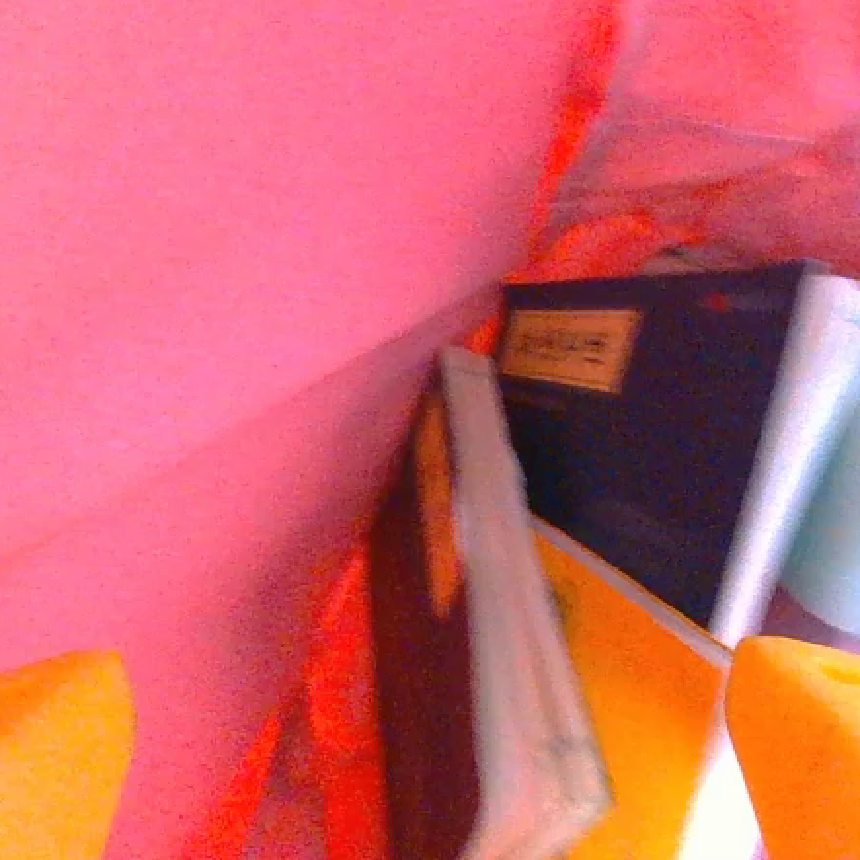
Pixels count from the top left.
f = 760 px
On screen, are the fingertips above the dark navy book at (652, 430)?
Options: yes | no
no
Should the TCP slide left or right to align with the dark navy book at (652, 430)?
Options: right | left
right
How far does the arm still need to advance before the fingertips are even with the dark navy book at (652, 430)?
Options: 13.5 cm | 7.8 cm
13.5 cm
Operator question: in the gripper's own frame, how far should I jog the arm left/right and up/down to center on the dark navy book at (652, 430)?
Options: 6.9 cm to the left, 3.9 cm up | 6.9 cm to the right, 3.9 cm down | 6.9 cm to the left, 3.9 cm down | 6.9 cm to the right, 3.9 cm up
6.9 cm to the right, 3.9 cm down
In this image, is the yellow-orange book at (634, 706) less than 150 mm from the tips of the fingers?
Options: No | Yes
Yes
